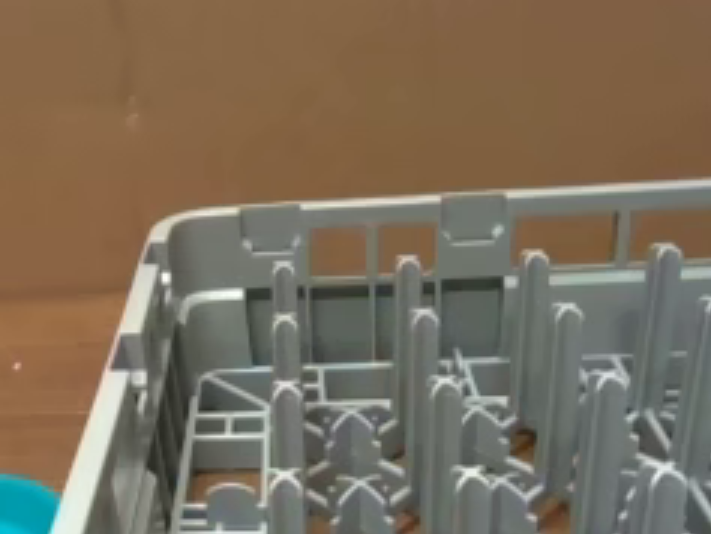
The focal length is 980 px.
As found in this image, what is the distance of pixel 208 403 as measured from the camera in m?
0.47

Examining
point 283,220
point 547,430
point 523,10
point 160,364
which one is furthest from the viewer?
point 523,10

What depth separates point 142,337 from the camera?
0.35 metres

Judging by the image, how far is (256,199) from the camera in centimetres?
61.3

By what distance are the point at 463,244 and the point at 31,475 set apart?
23.3cm

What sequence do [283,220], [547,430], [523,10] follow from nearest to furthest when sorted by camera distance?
1. [547,430]
2. [283,220]
3. [523,10]

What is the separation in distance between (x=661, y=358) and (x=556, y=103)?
7.29 inches

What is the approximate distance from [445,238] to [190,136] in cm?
19.7

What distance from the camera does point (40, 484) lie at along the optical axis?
437mm

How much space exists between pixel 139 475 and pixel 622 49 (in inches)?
15.40

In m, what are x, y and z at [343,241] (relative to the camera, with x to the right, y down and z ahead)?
(-0.008, -0.012, 0.488)

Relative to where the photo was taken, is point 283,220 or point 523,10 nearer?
point 283,220

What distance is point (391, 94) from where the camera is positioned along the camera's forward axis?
0.59 m

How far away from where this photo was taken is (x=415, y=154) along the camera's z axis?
23.81 inches

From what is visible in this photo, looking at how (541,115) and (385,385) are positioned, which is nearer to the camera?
(385,385)

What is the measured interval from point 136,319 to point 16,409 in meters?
0.17

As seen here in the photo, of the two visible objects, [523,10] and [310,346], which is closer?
[310,346]

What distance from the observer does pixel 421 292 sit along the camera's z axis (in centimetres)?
44.9

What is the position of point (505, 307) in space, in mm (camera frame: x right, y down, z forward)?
(69, 20, 492)

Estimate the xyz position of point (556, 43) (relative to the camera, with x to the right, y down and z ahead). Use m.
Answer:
(0.108, -0.124, 0.583)

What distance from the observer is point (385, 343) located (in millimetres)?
497

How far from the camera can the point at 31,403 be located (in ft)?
1.65

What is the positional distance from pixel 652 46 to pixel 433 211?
0.19m
